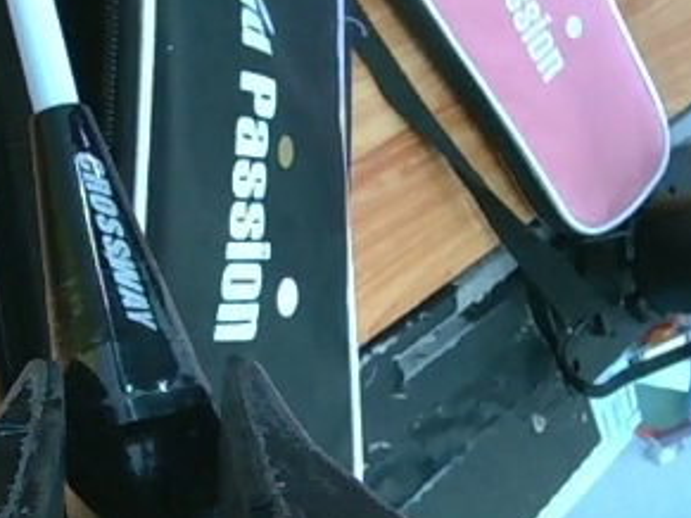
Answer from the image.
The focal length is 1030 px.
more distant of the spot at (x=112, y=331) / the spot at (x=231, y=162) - the spot at (x=231, y=162)
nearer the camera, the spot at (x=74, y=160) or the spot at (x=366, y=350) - the spot at (x=74, y=160)
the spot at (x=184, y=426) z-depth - 5.3 inches
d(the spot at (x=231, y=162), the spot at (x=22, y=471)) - 6.7 inches
